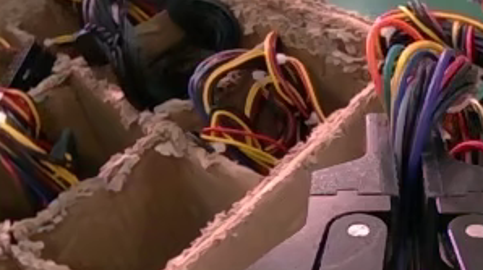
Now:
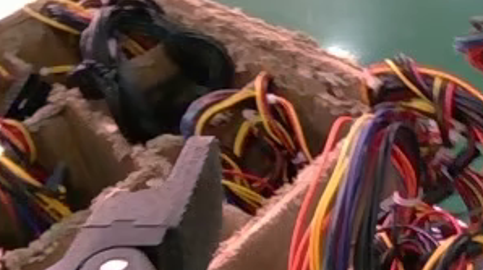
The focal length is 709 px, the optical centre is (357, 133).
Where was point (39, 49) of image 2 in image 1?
[42, 20]
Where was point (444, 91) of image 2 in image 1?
[464, 35]
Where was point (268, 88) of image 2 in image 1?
[277, 47]
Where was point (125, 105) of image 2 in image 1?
[130, 71]
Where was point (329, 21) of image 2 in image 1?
out of view
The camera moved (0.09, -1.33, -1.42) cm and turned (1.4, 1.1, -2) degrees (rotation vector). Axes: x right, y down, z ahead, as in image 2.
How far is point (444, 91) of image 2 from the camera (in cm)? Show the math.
In image 1: (464, 35)
Lens distortion: small
With the camera's turn undone = (464, 35) rotated by (-1.4, -1.1, 2) degrees = (453, 56)
Parallax in y = 56 − 91 = -35 px
Pixels from centre = 56 − 133 = -77 px
Depth = (focal length × move down − pixels from centre × move ahead) / parallax = (709 × (-1.33) − (-77) × (-1.42)) / (-35) = (-942.97 − 109.34) / (-35) = -1052.31 / (-35) = 30.1 cm
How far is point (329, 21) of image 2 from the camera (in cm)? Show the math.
In image 1: out of view, so can't triangulate
Depth by eye ≈ 198.6 cm
